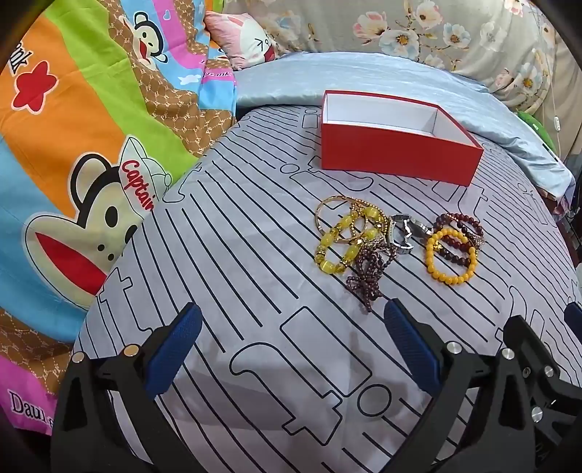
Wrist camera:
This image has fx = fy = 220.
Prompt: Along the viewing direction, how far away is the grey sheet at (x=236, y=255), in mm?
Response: 212 millimetres

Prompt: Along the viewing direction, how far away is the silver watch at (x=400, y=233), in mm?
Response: 214 millimetres

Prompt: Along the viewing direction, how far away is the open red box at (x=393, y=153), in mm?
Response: 244 millimetres

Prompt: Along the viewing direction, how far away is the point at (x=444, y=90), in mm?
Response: 542 millimetres

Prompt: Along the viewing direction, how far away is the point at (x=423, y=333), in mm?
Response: 74 millimetres

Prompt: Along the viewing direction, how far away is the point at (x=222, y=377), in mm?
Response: 139 millimetres

